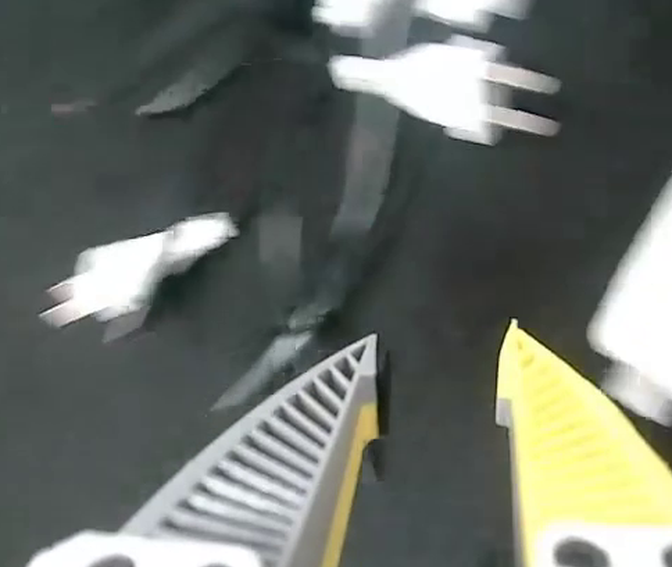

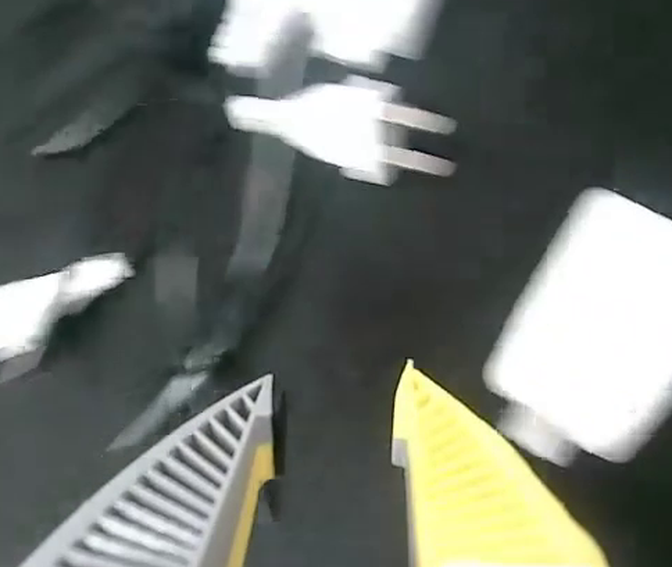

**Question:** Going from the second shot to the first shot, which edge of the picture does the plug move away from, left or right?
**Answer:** left

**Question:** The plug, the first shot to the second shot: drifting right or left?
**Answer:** left

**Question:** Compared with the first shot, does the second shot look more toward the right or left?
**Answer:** right

